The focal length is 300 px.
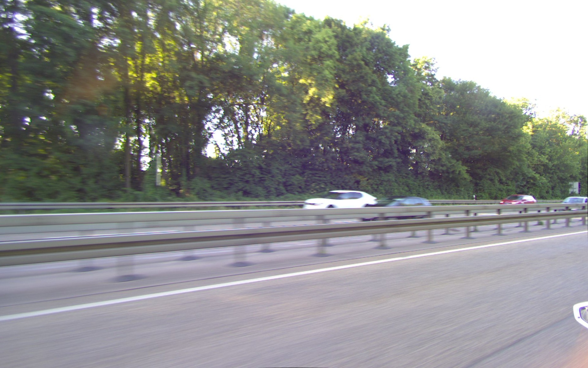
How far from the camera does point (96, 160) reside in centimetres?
2019

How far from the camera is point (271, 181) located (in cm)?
2659

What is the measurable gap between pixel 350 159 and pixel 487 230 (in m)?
18.3

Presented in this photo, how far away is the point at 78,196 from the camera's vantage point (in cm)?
1990

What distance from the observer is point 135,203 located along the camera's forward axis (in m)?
18.1

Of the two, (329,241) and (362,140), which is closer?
(329,241)

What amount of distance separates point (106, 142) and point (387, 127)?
24.3 metres

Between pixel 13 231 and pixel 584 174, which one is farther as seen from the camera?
pixel 584 174

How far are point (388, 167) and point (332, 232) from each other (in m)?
27.0

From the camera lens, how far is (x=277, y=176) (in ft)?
88.3

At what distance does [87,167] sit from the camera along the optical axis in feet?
64.4

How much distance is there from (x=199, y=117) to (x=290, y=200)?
1104 centimetres

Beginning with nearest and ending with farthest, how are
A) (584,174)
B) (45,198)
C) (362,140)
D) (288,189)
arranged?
(45,198), (288,189), (362,140), (584,174)

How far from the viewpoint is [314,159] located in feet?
92.6

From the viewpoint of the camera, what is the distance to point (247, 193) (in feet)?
85.8

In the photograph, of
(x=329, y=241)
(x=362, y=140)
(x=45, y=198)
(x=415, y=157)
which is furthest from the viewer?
(x=415, y=157)

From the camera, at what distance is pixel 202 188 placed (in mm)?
24267

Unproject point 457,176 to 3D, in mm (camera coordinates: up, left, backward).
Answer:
(1124, -18594, -34886)

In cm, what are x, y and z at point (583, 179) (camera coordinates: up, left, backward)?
(138, -5888, -6176)

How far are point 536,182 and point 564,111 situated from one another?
16.4 metres

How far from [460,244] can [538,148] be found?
54.8 meters

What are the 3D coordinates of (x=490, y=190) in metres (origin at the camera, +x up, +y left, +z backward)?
(-0.61, -26.42, -41.06)

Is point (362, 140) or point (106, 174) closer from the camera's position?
point (106, 174)
